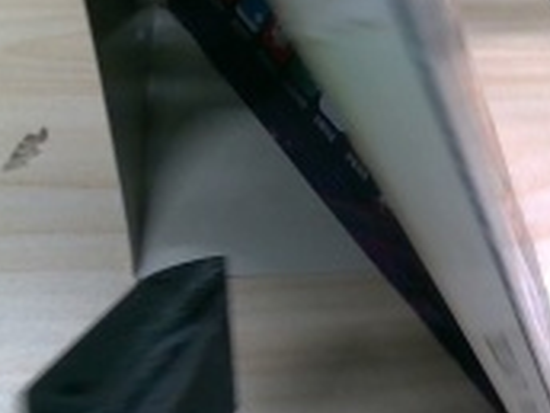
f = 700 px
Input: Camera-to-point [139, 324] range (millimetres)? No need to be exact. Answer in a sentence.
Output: The depth is 80 mm.
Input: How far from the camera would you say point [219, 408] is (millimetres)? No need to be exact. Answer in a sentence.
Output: It's 89 mm away.
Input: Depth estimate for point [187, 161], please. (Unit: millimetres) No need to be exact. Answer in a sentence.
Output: It's about 185 mm away.
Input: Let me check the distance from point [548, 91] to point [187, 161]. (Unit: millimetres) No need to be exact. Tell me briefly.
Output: Estimated: 110 mm.
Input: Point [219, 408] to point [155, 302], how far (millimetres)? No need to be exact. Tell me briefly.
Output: Around 16 mm, point to point.
